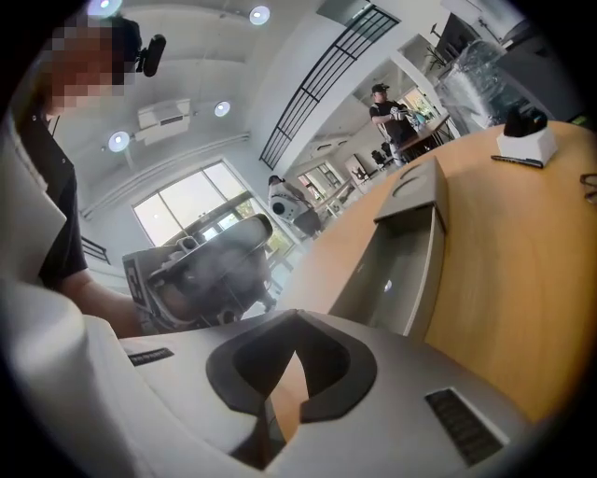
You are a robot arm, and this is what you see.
pixel (376, 142) z distance from camera: 7.2 metres
pixel (288, 164) distance from pixel (376, 142): 6.1 metres
extra camera distance pixel (288, 164) compared to pixel (320, 107): 2.1 metres
pixel (283, 233) depth (from camera): 6.3 metres
pixel (345, 124) distance to camera: 5.5 metres
pixel (391, 245) depth estimate: 0.3 metres
estimated depth of pixel (196, 145): 4.4 metres
